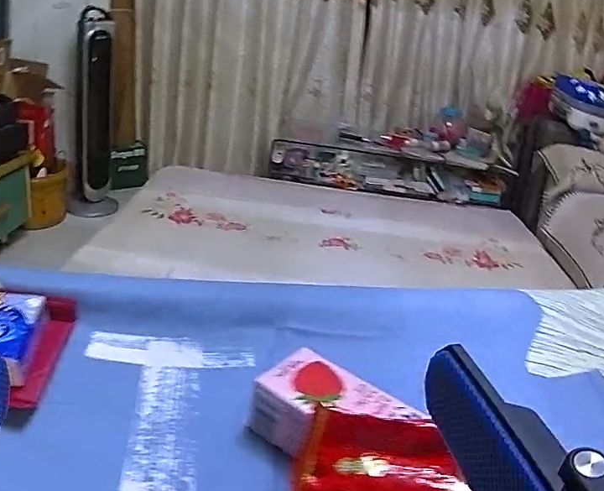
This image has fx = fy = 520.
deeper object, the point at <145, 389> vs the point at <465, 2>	point at <465, 2>
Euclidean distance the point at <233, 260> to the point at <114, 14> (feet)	5.1
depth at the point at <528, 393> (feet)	1.2
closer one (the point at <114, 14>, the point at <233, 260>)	point at <233, 260>
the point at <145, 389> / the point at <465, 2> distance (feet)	9.2
